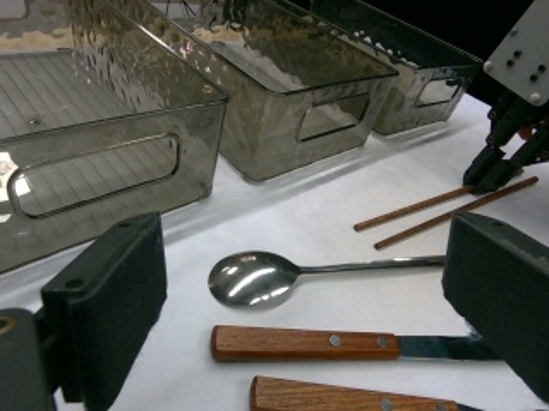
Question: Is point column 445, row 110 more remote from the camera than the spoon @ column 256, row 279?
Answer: yes

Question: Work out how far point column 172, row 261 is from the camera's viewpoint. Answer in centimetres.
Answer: 21.5

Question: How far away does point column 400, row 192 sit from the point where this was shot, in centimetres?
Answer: 32.4

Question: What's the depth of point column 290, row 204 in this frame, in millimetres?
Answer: 278

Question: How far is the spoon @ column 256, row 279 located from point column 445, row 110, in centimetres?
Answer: 34.7

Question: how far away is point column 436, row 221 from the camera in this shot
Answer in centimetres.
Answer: 30.0

